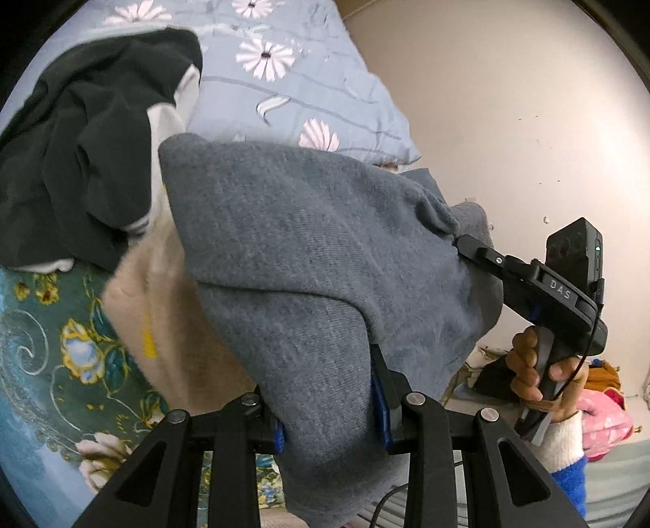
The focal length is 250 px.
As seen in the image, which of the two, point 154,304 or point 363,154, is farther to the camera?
point 363,154

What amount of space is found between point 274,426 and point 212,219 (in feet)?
0.25

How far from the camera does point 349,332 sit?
0.09 meters

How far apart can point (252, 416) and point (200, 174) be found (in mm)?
90

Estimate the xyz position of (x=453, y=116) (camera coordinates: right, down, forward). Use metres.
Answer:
(0.749, -0.952, 1.089)

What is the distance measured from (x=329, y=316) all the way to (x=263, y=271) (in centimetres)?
2.7

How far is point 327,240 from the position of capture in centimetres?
9.0

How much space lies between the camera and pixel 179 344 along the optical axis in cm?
16.0

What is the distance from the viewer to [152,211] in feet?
0.80

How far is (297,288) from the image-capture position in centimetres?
8.4

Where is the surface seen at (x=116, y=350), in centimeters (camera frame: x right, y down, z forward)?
(-26.4, 9.0, 22.5)

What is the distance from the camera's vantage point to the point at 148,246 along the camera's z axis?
0.17 metres

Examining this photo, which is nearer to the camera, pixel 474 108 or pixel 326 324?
pixel 326 324

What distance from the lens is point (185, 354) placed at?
0.16m

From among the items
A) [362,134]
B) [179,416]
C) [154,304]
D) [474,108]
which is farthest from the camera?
[474,108]

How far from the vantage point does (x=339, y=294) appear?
89mm

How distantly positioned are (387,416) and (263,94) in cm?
49.5

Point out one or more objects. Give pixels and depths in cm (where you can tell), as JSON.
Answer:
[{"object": "grey sweater", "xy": [309, 252], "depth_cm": 8.7}, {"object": "black garment", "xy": [82, 142]}]
